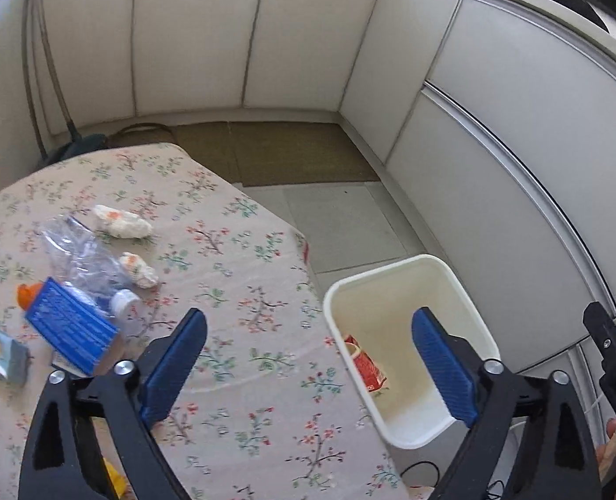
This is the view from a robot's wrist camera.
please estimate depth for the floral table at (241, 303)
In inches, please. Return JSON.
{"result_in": 11.1}
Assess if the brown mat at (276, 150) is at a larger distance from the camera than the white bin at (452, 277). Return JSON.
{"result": true}
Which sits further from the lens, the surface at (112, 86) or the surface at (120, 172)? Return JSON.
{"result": "surface at (112, 86)"}
